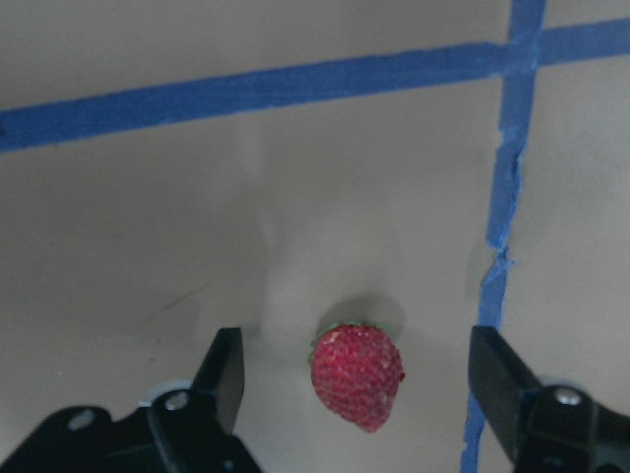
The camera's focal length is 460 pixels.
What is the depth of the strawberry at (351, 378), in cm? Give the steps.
Real size ~ 3.0 cm
Endpoints: (338, 414), (372, 326)
Apparent size = sqrt((372 - 338)**2 + (414 - 326)**2) = 94 px
Depth = focal length * real size / apparent size = 460 * 3.0 / 94 = 14.7 cm
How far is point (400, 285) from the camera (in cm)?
15.8
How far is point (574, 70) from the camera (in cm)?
13.0
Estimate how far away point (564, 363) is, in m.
0.196
